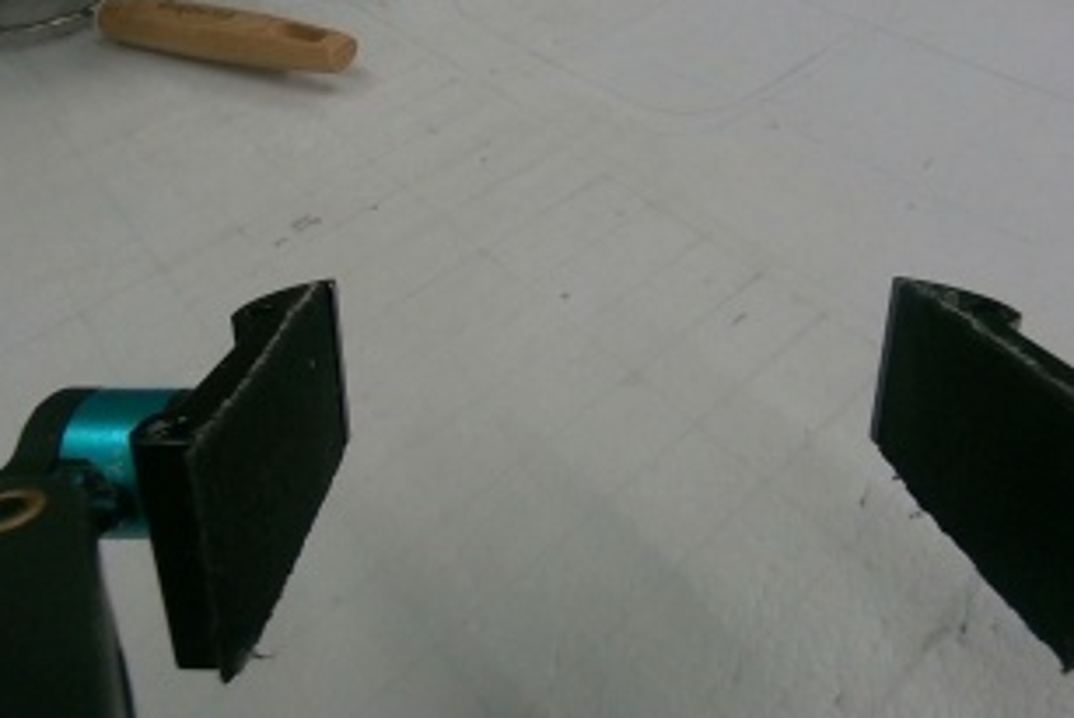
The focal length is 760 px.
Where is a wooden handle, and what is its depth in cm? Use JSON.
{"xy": [215, 33], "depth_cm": 28.1}
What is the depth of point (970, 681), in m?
0.132
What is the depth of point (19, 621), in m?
0.050
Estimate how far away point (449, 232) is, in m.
0.220
